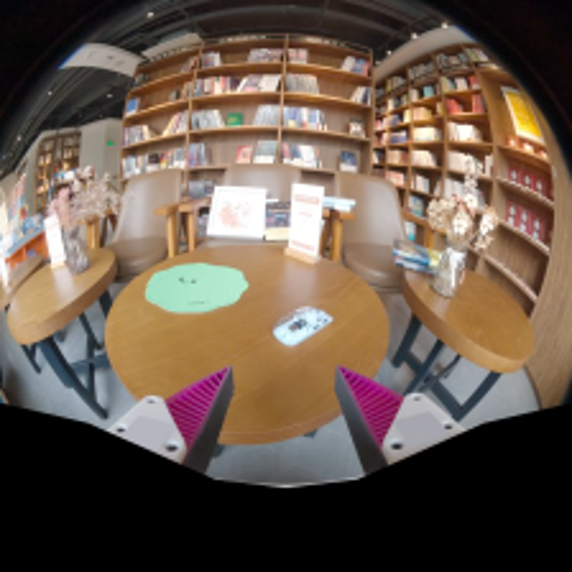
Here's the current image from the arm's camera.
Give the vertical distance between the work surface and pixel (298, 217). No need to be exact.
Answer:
Its height is 11 centimeters.
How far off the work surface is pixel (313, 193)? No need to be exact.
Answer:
It's 19 centimeters up.
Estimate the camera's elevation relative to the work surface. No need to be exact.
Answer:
It's 25 centimeters up.
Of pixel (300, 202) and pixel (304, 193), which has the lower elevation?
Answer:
It's pixel (300, 202).
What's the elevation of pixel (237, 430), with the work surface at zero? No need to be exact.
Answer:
Its height is 0 centimeters.
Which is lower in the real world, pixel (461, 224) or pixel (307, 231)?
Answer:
It's pixel (307, 231).
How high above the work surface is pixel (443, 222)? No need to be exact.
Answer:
It's 20 centimeters up.
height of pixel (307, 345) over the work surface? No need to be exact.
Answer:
It's 0 centimeters up.
